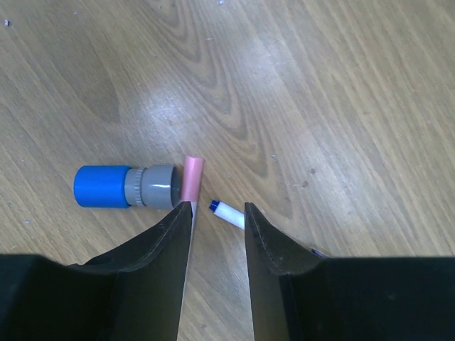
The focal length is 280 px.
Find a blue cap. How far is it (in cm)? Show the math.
Position in the image: (98, 187)
Opposite edges: (73, 186), (124, 186)
Apparent size = 124 − 73 = 51 px
Physical size ≈ 3.1 cm
Distance from the camera = focal length × physical size ÷ apparent size = 280 × 3.1 ÷ 51 = 17.0 cm
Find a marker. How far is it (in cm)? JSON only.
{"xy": [223, 211], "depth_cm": 19.1}
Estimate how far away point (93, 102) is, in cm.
18.9
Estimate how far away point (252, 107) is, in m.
0.19
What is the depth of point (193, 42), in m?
0.19
